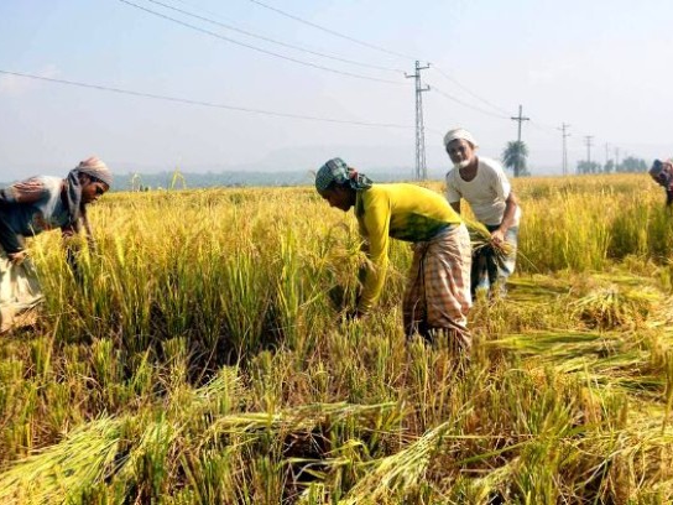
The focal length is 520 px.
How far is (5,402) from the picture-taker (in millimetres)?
2145

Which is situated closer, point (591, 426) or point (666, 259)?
point (591, 426)

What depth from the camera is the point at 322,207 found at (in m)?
6.35

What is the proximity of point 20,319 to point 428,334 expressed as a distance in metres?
2.56

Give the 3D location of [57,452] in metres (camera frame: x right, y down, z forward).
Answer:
(-0.97, 0.70, 1.81)

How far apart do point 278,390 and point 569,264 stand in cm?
417

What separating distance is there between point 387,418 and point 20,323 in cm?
248

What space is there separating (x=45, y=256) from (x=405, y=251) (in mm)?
2869

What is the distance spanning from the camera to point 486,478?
1.67 meters

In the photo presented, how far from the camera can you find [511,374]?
2218 mm

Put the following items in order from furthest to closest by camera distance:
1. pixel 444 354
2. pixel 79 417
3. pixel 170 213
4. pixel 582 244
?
pixel 582 244 > pixel 170 213 > pixel 444 354 > pixel 79 417

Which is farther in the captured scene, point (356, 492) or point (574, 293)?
point (574, 293)

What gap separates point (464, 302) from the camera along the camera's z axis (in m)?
3.12

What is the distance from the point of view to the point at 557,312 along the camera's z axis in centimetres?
363

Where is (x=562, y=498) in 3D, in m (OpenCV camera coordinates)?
(0.71, 0.78, 1.64)

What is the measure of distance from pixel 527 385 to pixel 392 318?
88cm

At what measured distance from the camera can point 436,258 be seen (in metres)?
3.06

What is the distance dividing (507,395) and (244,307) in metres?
1.44

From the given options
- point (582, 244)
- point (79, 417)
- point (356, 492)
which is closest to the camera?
point (356, 492)

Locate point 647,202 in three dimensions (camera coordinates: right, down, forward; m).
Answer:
(4.09, -0.66, 6.83)

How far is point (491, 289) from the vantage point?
4227 mm

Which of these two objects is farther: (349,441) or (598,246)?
(598,246)

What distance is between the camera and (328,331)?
282cm
